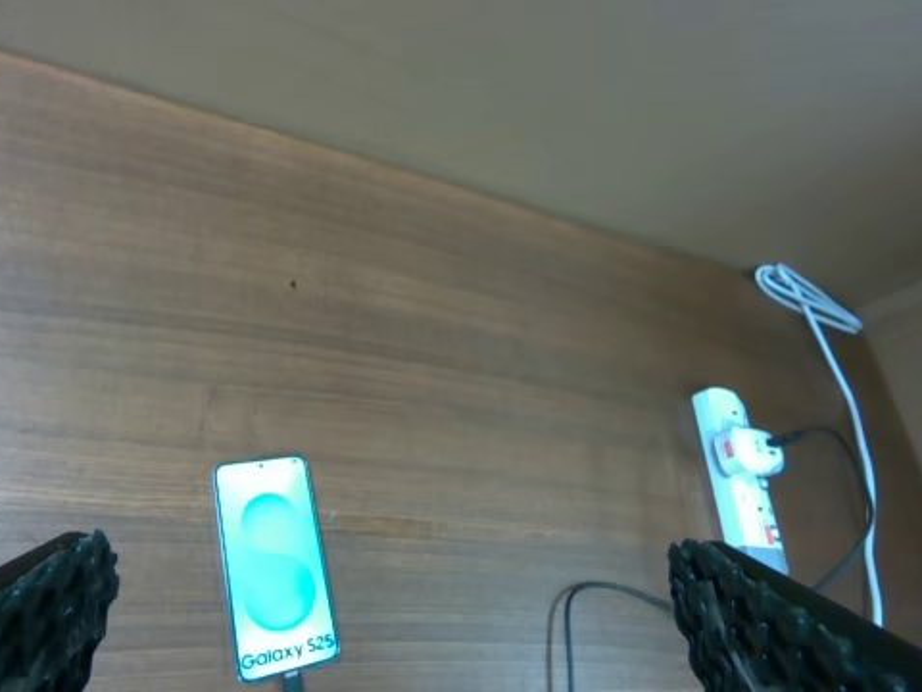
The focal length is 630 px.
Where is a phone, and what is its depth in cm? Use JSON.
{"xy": [279, 598], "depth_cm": 42.8}
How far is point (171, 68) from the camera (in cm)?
55.6
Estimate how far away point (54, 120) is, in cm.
52.4
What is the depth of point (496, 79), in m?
0.577
